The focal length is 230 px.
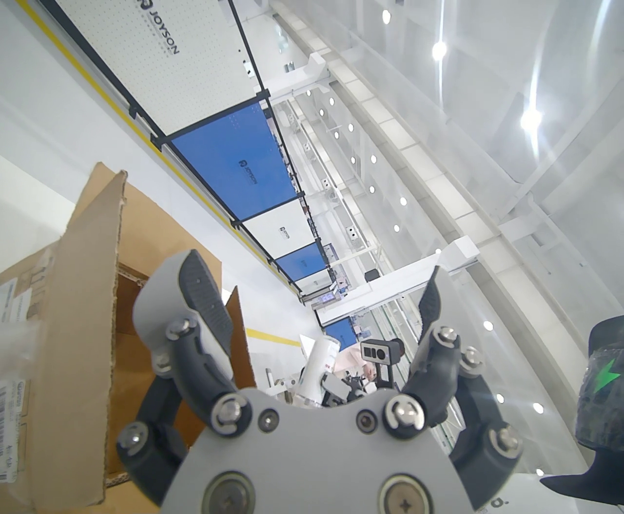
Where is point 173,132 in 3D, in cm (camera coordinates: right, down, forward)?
(-134.8, -115.4, 208.9)

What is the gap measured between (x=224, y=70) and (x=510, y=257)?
5.251 meters

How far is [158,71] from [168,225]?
212.8 centimetres

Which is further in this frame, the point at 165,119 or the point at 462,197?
the point at 462,197

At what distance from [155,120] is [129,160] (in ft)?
1.867

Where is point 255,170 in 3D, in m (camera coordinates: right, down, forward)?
(-0.745, -1.023, 2.734)

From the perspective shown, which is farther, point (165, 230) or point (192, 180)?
point (192, 180)

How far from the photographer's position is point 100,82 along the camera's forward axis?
5.206ft

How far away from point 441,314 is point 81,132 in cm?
204.4

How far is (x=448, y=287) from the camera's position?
10.8cm

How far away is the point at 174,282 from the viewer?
0.082 metres

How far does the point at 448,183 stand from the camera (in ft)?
16.242

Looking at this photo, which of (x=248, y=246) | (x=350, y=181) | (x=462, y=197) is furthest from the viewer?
(x=350, y=181)

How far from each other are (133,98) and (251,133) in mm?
995

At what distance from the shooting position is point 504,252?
4326 millimetres

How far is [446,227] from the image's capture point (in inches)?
203.73

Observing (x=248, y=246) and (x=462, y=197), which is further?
(x=462, y=197)

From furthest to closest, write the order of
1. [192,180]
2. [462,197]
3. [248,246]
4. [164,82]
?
[462,197] → [248,246] → [192,180] → [164,82]

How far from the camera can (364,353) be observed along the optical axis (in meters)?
0.416

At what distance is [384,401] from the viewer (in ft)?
0.200

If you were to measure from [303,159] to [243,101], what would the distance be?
5404mm

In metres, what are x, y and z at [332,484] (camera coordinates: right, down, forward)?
(0.003, 0.049, 0.047)

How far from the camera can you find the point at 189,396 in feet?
0.215
